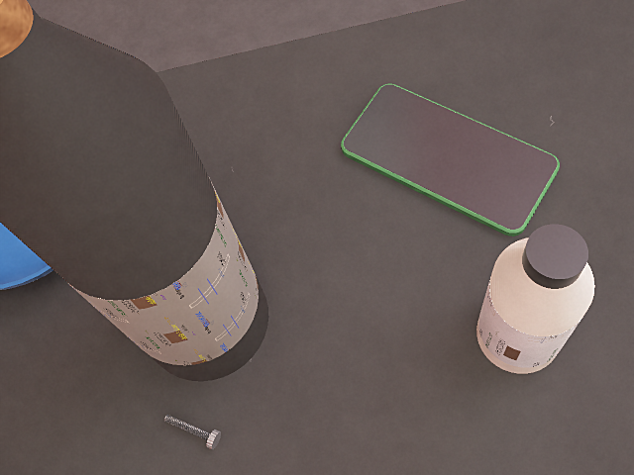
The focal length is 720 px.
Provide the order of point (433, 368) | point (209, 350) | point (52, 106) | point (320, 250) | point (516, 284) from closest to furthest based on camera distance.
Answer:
1. point (52, 106)
2. point (516, 284)
3. point (209, 350)
4. point (433, 368)
5. point (320, 250)

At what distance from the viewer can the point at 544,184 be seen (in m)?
0.51

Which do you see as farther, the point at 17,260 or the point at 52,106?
the point at 17,260

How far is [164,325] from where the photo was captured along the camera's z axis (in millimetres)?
382

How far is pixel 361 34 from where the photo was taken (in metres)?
0.60

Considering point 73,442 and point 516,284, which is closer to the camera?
point 516,284

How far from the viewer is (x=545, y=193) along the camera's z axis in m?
0.51

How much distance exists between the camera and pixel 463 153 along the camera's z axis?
0.53 meters

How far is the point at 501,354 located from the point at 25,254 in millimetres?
347

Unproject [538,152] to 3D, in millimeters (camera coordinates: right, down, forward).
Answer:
(160, -61, 523)

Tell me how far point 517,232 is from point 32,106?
1.141 feet

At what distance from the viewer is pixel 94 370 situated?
0.50 meters

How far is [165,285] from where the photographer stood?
0.34 metres

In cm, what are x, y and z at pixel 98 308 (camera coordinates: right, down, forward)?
(-11.2, 3.6, 37.2)

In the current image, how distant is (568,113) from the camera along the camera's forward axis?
1.786ft

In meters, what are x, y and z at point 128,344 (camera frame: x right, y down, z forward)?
(-0.131, 0.074, 0.502)

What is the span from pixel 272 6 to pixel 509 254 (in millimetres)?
1448

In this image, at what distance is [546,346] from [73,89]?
0.29 m

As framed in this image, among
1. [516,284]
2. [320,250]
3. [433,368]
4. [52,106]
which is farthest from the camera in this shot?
[320,250]

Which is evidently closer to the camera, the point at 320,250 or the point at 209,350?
the point at 209,350

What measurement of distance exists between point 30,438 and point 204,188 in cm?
25.3

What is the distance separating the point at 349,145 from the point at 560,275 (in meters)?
0.23

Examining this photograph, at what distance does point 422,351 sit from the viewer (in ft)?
1.57
